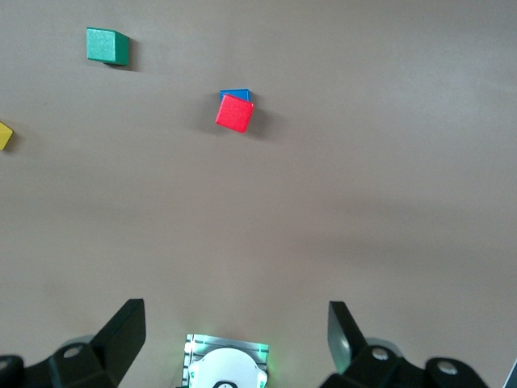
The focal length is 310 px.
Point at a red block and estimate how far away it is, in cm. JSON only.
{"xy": [234, 113], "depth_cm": 49.5}
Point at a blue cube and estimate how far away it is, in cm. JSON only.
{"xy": [237, 92], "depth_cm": 53.6}
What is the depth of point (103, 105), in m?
0.591
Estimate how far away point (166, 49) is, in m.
0.561
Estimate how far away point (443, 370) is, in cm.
9.5
